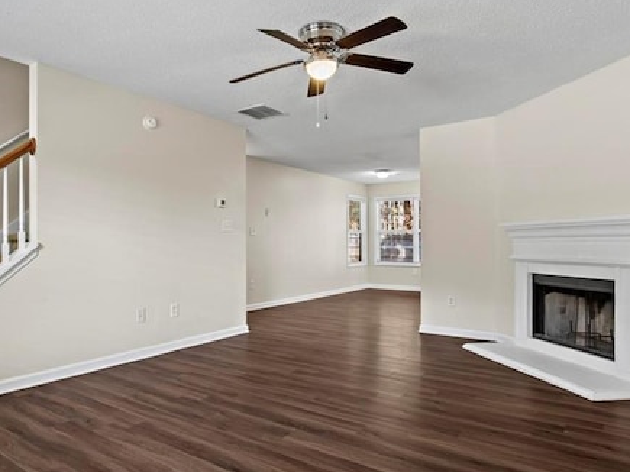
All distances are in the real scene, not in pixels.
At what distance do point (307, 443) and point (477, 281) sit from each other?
11.1 ft

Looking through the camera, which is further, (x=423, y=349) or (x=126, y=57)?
(x=423, y=349)

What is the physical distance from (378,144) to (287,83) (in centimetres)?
267

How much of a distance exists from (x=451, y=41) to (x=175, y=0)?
1882mm

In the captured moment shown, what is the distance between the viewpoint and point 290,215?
8.05 m

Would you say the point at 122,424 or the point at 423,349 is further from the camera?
the point at 423,349

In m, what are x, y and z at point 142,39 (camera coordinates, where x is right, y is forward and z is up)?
(-1.21, 2.97, 1.37)

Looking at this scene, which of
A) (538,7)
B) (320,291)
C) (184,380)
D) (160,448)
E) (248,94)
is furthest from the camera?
(320,291)

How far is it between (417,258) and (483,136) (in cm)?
515

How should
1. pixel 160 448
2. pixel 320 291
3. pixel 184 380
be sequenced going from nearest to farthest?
1. pixel 160 448
2. pixel 184 380
3. pixel 320 291

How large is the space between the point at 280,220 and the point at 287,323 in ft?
7.65

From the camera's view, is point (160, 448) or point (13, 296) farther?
point (13, 296)

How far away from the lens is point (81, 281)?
140 inches

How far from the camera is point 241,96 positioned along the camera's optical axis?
417 centimetres

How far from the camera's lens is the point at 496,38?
3.18 meters

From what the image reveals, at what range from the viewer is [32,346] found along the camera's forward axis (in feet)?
10.6

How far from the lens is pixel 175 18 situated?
8.80 ft

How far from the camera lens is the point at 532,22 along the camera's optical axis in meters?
2.97

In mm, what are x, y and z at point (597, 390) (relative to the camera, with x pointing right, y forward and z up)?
(1978, 3300, -1095)

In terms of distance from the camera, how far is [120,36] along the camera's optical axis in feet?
9.54

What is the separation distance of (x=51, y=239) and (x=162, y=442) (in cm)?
198

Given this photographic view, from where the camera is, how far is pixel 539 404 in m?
3.11

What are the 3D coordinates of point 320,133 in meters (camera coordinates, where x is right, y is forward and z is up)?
(0.05, 5.68, 1.31)
